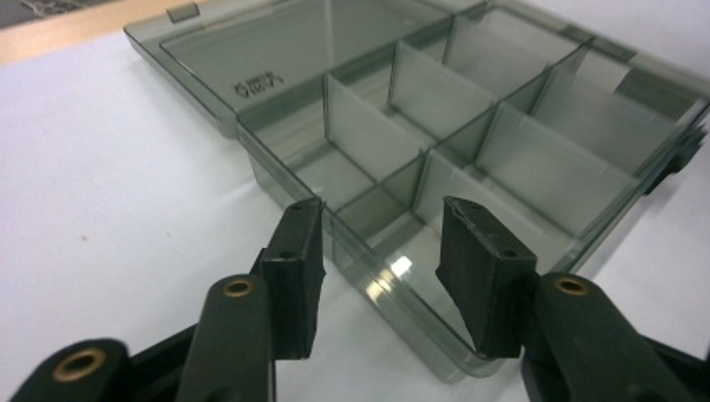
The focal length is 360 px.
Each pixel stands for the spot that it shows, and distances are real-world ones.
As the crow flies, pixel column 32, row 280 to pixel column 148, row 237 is 44 millimetres.
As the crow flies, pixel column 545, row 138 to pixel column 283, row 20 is 214 millimetres.
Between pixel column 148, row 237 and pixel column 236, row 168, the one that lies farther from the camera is pixel column 236, row 168.
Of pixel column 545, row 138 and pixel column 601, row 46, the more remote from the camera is pixel column 601, row 46.
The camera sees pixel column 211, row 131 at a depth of 203 millimetres.
